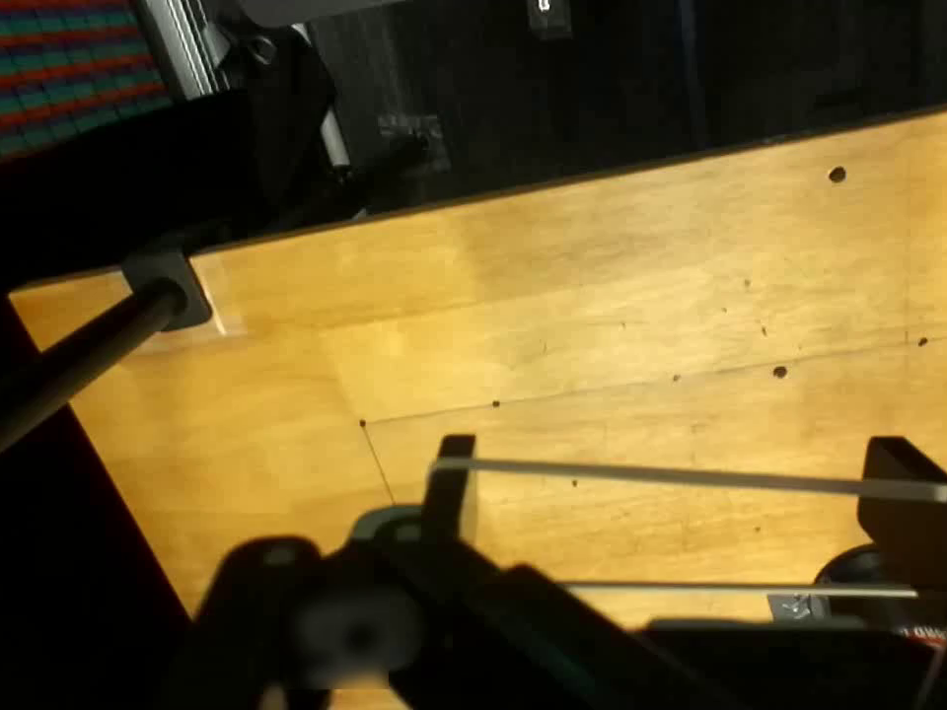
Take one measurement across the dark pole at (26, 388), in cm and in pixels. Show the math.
Real size ≈ 3.0 cm
Endpoints: (14, 371), (47, 416)
Apparent size = √((47 - 14)² + (416 - 371)²) = 56 px
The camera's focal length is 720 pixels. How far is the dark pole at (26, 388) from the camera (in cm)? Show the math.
Distance = focal length · real size / apparent size = 720 · 3.0 / 56 = 38.6 cm
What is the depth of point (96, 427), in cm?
57.9
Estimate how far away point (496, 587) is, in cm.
9.3
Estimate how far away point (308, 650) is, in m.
0.106
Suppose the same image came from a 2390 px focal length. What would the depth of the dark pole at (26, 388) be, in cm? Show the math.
Distance = focal length · real size / apparent size = 2390 · 3.0 / 56 = 128.0 cm
